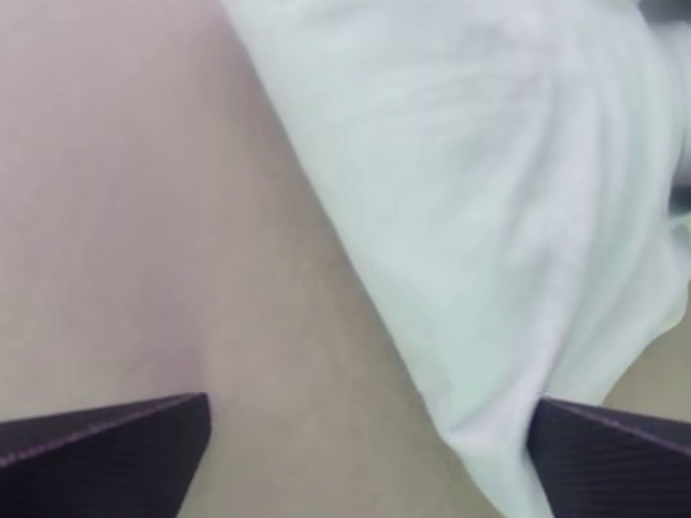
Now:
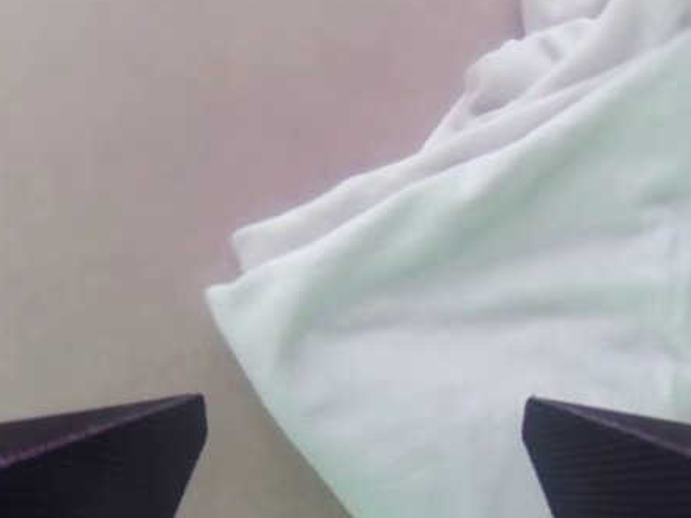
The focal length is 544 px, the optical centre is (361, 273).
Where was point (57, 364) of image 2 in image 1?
out of view
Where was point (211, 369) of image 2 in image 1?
[171, 36]
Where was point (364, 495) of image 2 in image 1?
[359, 170]
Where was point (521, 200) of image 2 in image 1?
out of view
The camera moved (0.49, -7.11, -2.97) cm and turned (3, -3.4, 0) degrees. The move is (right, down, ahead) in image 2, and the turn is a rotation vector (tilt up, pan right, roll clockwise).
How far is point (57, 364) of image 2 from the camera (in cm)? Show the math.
In image 1: out of view, so can't triangulate
Depth by eye ≈ 12.2 cm
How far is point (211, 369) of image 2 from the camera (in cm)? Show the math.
In image 1: (171, 36)
Lens distortion: too large to triangulate
Depth by eye ≈ 13.9 cm
